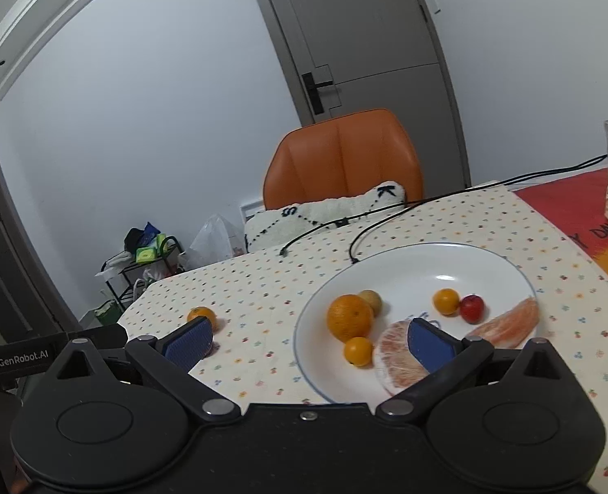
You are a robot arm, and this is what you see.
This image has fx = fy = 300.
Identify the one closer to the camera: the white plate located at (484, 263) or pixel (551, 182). the white plate located at (484, 263)
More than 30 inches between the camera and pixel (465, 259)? no
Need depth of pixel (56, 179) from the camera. 68.4 inches
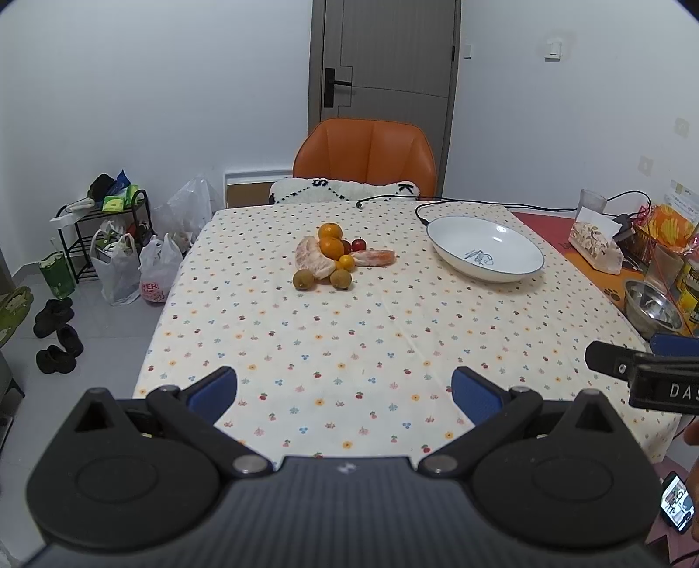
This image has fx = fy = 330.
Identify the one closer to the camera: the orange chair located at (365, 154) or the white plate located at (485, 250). the white plate
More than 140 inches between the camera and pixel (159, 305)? no
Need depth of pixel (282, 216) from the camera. 24.7 inches
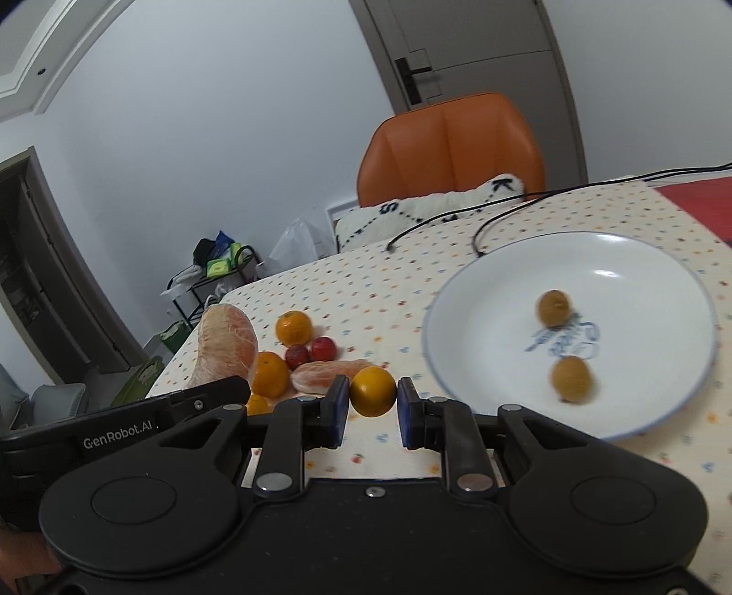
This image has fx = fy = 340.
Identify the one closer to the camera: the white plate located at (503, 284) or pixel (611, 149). the white plate located at (503, 284)
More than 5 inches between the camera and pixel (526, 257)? yes
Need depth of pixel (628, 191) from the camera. 14.1 inches
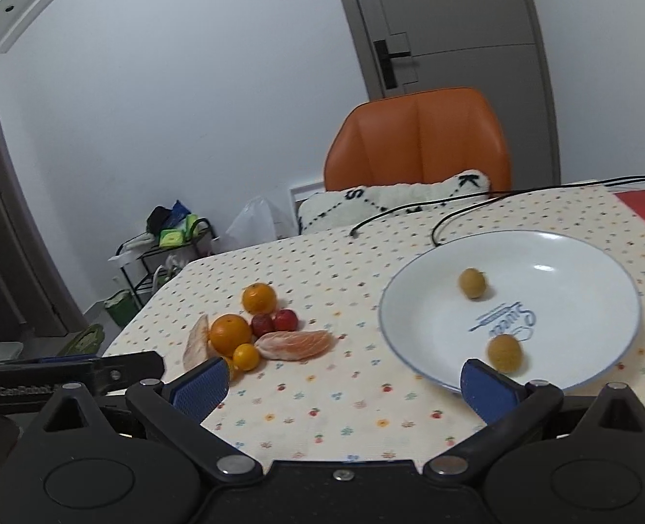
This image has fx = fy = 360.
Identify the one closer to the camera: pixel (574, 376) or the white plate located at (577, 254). pixel (574, 376)
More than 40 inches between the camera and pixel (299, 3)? yes
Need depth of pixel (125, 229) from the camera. 82.8 inches
